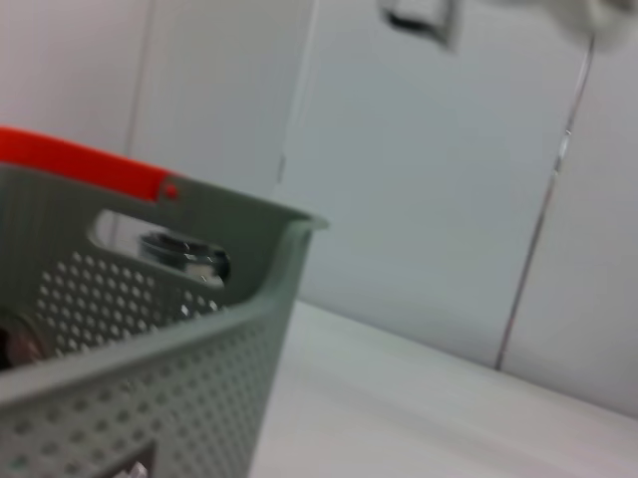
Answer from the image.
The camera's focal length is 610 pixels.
Let me know the depth of pixel (491, 56).
A) 0.419 metres
B) 0.836 metres
B
How far does pixel (86, 76) lie from the point of view of this shot?
A) 0.846 metres
B) 0.519 metres
B
How much deeper does pixel (30, 188) sit in the image than pixel (111, 412)?
A) 0.229 metres
B) 0.115 metres
A
Under 1 metre from the camera, pixel (592, 431)?
A) No
B) Yes
B
From the camera, how far is pixel (594, 261)?
A) 1.407 metres
B) 0.803 metres
B
Work out how far pixel (127, 46) is from the camera's viewpoint.
A) 1.198 metres
B) 0.558 metres
B
